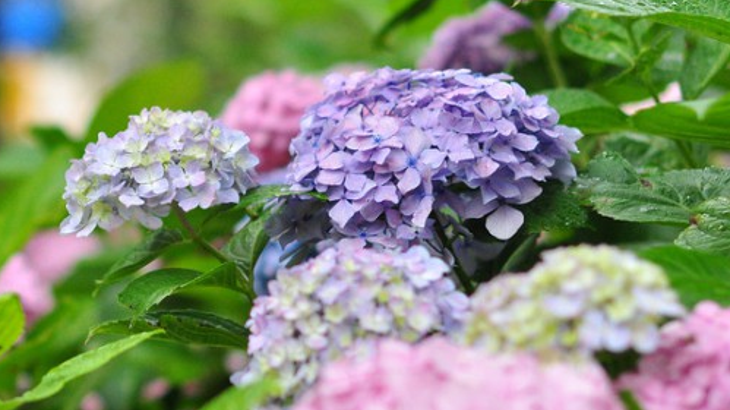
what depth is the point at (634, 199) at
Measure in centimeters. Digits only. 116
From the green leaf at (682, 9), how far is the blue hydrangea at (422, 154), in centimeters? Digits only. 16
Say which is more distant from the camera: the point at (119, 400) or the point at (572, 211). point at (119, 400)
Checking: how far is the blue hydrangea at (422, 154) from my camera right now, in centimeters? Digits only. 113
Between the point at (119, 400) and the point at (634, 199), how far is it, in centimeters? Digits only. 64
